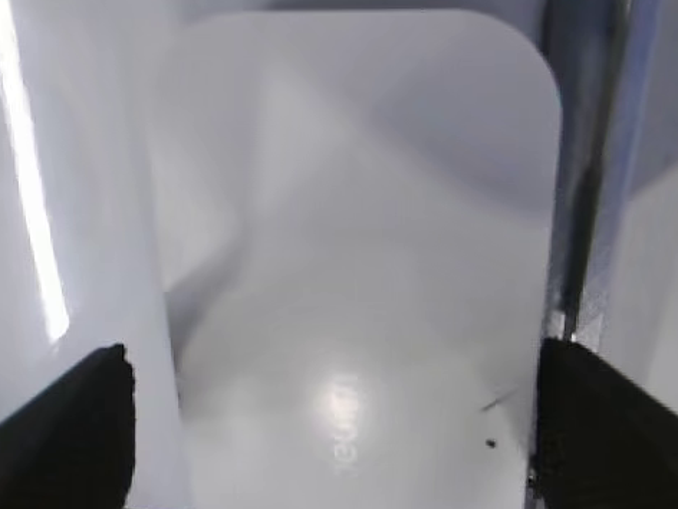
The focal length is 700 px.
What is the true 3D distance from the eraser at [364, 256] to the point at [256, 121] in centimetres?
The distance is about 2.6 centimetres.
Tell me how far into the scene the eraser at [364, 256] sits, measured from the camera. (in centimetres)
The camera is 10.7 centimetres from the eraser at [364, 256].
Distance of the point at [322, 148] relative to the point at [668, 117] in centimetres?
approx 7.1 centimetres
camera to the point at [276, 443] distance pls
(in centimetres)
About 12.6 centimetres.
Would you say the point at [344, 344] sits under 30 centimetres away from the camera? Yes or no?
Yes.
Who is nearer to the camera, the point at [322, 148] or the point at [668, 117]?
The point at [322, 148] is nearer.
is the camera less than 17 centimetres away from the point at [315, 95]
Yes or no?
Yes.
Give the depth of the point at [256, 121] relative to the camera. (in centimetres)
Maybe 10.2 centimetres.
